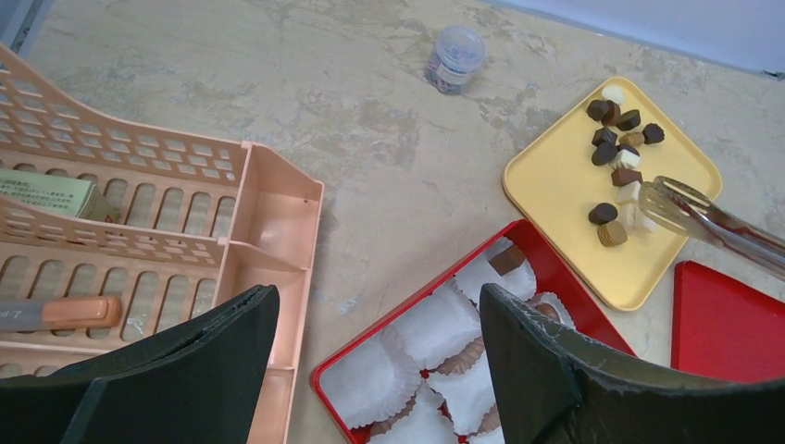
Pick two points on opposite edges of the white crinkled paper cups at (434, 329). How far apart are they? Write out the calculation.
Actual size ≈ 8.0 cm
Edges: (406, 352), (470, 302)
Size in the image = √((470 − 406)² + (352 − 302)²) = 81 px
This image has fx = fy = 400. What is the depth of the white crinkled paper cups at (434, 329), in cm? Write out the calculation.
Distance = focal length × actual size ÷ size in the image = 400 × 8.0 ÷ 81 = 39.5 cm
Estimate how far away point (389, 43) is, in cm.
49.9
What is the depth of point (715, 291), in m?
0.49
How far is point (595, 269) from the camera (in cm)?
45.7
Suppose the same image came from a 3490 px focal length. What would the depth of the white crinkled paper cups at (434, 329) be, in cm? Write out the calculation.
Distance = focal length × actual size ÷ size in the image = 3490 × 8.0 ÷ 81 = 344.7 cm
